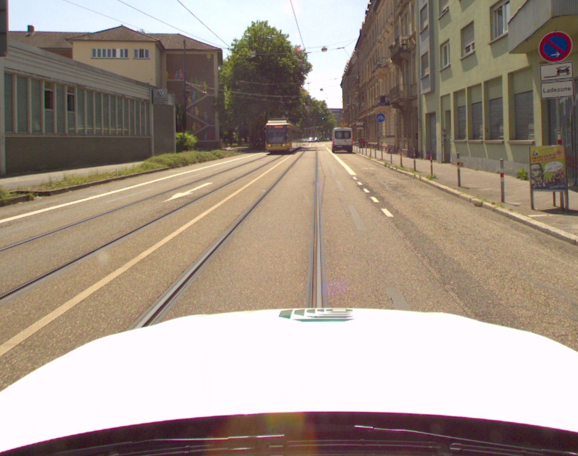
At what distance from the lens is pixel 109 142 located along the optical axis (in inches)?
1155

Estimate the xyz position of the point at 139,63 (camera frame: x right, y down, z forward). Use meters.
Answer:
(-18.69, -20.36, 54.84)

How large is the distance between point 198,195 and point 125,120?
22.0 meters

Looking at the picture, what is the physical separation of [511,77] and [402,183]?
5.28 m

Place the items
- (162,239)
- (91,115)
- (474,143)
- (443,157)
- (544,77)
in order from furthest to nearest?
(91,115) > (443,157) > (474,143) > (544,77) > (162,239)

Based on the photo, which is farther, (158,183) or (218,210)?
(158,183)

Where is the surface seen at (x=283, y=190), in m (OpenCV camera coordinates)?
(-0.15, -1.16, 13.74)

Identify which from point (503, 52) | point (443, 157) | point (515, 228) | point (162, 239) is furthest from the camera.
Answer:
point (443, 157)

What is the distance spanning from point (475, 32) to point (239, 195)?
12437mm

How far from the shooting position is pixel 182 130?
155 feet

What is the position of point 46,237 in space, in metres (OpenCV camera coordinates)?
(-3.85, 0.09, 7.61)

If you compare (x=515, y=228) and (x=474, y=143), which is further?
(x=474, y=143)

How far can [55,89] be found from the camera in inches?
906

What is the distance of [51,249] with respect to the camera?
682 cm

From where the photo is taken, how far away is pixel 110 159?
29.6 metres

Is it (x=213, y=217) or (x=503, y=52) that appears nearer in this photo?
(x=213, y=217)

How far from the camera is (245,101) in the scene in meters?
53.6

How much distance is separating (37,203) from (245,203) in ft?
19.2

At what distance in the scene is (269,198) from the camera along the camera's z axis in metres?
11.9

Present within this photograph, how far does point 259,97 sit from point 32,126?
37647 millimetres

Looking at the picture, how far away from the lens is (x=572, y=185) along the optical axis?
11898 mm

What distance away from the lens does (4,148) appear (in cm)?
1967

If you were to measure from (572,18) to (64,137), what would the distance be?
23526 mm
